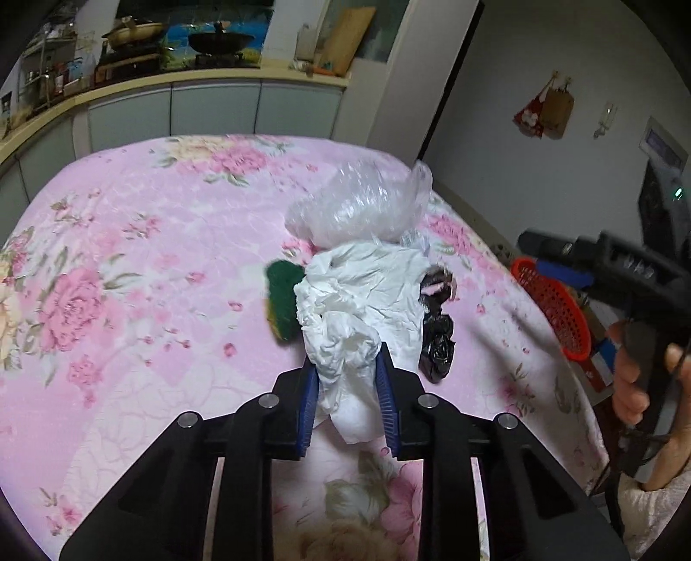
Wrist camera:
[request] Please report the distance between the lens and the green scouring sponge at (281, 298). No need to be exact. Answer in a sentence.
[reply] It's 6 in away.
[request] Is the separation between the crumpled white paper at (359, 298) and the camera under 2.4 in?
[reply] nope
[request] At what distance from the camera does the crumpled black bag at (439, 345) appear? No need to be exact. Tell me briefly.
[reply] Looks like 7 in.
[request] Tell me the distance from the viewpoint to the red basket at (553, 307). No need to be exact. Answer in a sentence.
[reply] The red basket at (553, 307) sits about 16 in away.
